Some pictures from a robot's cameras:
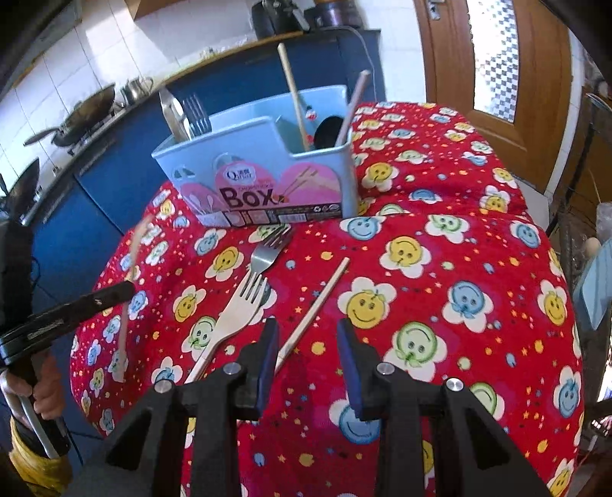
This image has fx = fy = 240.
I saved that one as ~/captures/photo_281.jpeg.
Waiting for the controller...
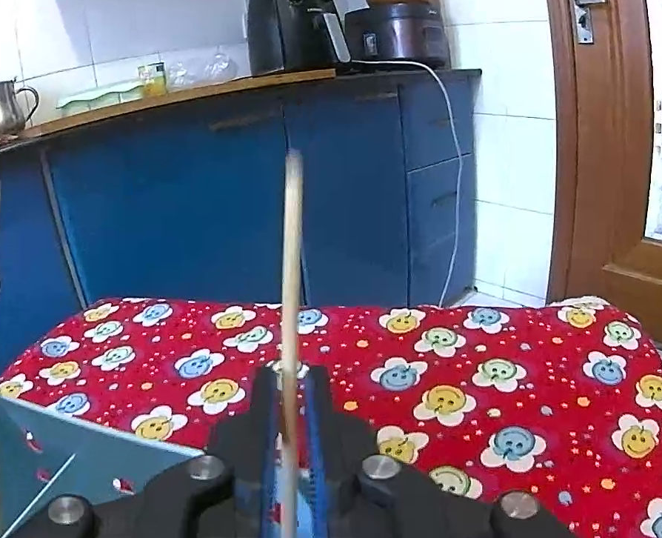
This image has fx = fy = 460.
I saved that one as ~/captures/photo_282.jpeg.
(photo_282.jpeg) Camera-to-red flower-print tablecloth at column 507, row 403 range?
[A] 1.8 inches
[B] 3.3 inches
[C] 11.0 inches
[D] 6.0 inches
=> C
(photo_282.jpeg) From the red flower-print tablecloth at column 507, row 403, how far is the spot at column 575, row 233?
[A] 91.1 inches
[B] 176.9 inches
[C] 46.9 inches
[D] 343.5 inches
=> C
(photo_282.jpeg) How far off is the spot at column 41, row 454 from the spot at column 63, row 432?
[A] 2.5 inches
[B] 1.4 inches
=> B
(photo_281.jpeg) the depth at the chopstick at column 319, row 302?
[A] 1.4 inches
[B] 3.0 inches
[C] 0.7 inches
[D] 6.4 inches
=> D
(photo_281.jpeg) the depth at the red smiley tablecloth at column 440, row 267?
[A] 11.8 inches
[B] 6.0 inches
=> B
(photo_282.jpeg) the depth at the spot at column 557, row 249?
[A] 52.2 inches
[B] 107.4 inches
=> A
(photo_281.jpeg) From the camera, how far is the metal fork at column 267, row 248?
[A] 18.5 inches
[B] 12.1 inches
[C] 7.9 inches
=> C
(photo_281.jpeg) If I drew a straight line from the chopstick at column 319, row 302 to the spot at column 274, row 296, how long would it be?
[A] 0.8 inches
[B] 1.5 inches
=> B
